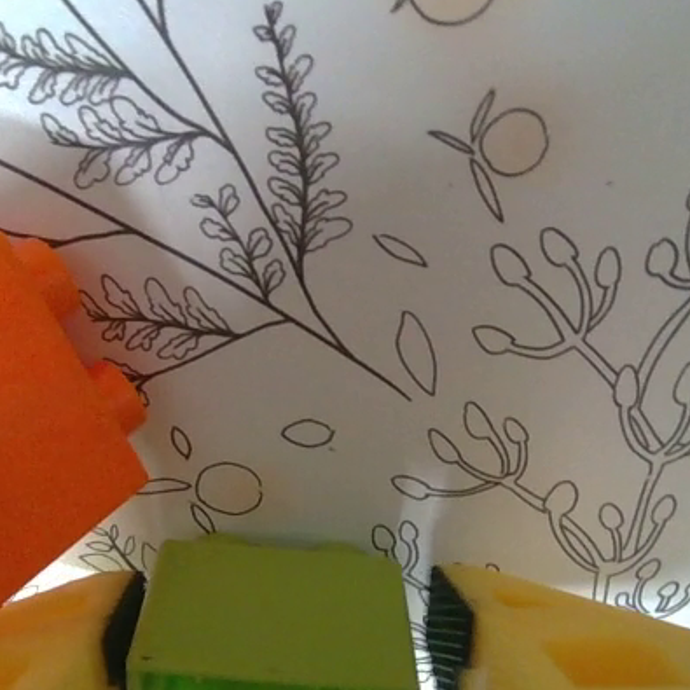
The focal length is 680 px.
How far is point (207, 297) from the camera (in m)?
0.079
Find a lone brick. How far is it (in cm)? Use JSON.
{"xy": [268, 614], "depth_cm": 8.2}
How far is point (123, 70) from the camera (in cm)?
6.8
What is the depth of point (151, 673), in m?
0.077
